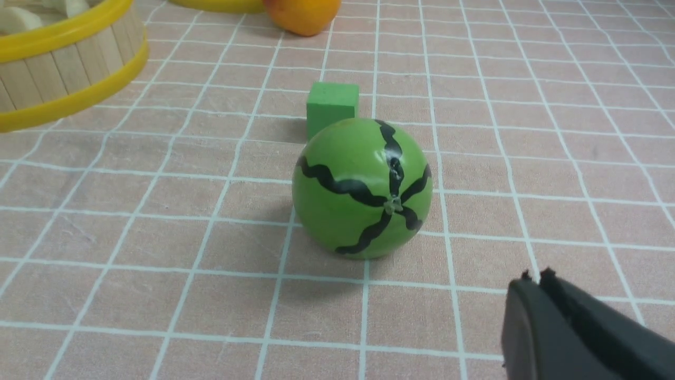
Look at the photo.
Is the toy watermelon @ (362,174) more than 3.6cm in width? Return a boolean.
true
